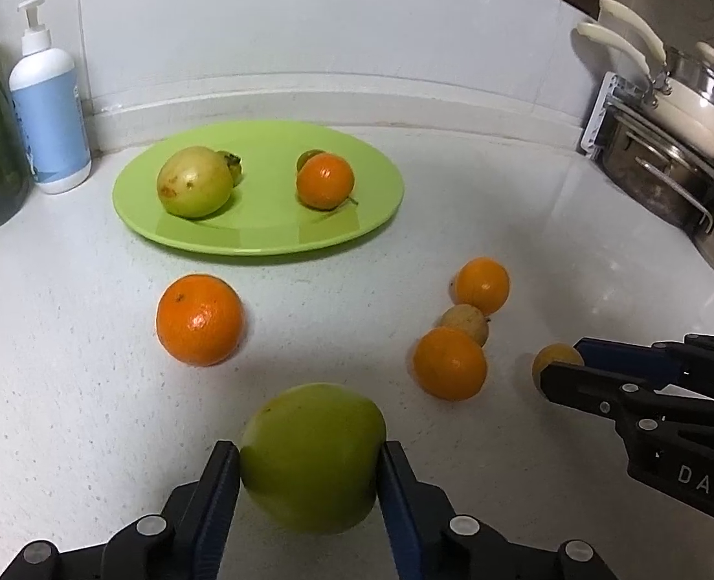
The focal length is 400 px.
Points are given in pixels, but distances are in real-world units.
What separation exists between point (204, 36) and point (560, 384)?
415mm

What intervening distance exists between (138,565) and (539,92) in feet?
2.21

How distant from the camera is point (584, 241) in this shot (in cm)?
33.9

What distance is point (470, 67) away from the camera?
0.46 meters

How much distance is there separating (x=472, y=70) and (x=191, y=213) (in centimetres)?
42.4

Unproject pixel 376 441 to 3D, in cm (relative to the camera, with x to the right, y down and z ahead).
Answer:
(0.6, 4.3, 10.7)

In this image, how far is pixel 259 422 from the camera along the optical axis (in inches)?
4.17

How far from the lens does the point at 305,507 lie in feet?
0.30

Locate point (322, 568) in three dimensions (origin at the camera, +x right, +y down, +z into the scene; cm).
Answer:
(-1.0, 9.9, 11.7)

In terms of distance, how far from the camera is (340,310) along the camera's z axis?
0.705 feet

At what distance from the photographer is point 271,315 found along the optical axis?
204 mm

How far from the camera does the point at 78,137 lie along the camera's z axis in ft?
0.87

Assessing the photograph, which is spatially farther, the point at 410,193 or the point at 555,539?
the point at 410,193

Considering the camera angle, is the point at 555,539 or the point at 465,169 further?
the point at 465,169

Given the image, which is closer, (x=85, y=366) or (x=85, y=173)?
(x=85, y=366)

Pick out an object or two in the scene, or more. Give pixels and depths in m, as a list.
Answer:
- green apple (313, 457): 0.095 m

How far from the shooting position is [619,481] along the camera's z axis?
16.0cm

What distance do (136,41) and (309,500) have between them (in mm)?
417
